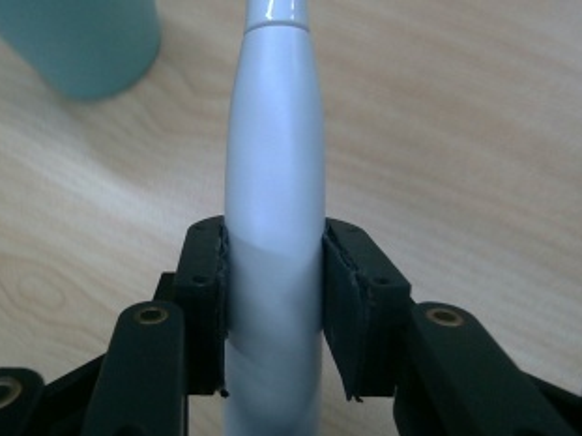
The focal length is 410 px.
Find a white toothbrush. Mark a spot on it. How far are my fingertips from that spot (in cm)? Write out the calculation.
Where the fingertips would meet: at (269, 247), depth ≈ 11.2 cm
White toothbrush: at (272, 176), depth ≈ 8.8 cm
Forward = object depth − fingertip depth = 8.8 − 11.2 = -2.4 cm
Right of the fingertips ≈ -0.1 cm
Down from the fingertips ≈ -1.7 cm
Straight-line distance = √(forward² + right² + down²) = √((-2.4)² + (-0.1)² + (-1.7)²) = 2.9 cm
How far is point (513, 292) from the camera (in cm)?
16.2
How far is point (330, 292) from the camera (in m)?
0.091
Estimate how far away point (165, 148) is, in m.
0.196
